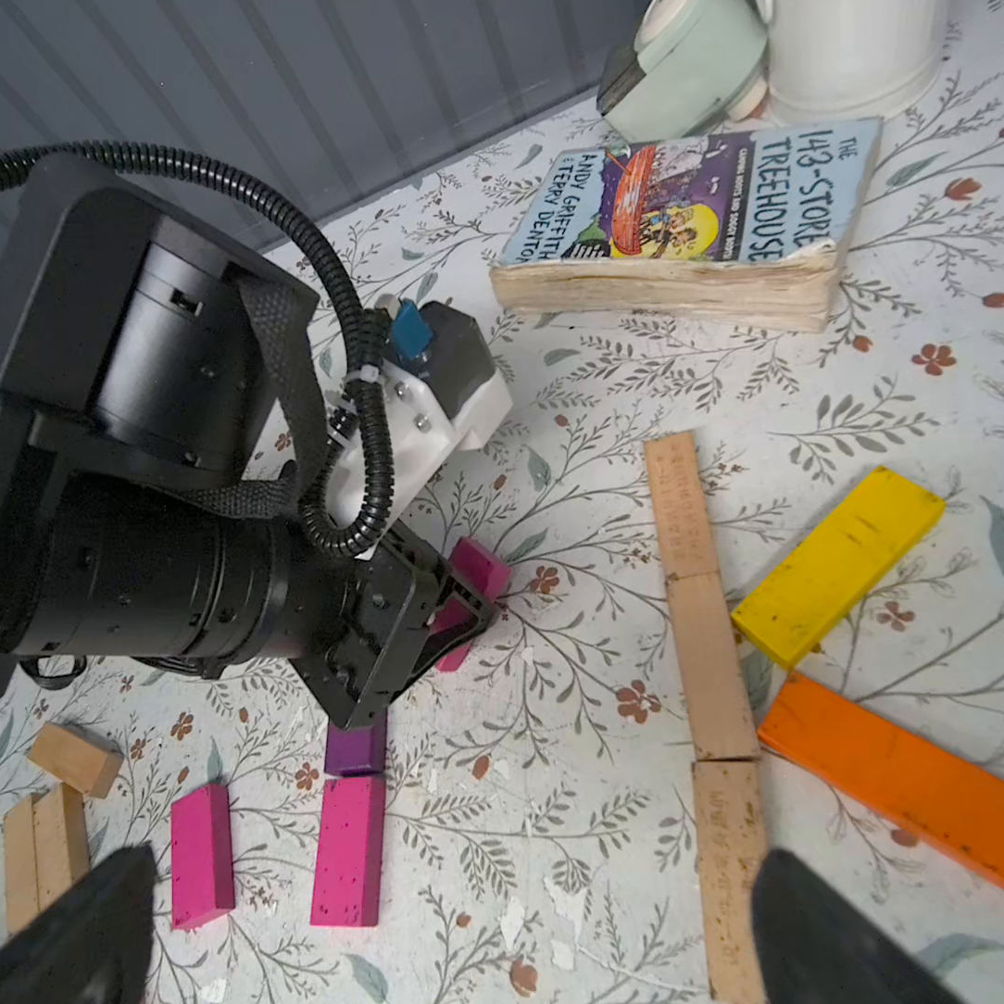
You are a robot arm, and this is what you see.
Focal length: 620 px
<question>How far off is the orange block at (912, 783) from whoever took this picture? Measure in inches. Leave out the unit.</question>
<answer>8.7</answer>
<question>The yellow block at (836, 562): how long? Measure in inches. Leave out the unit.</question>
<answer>3.7</answer>
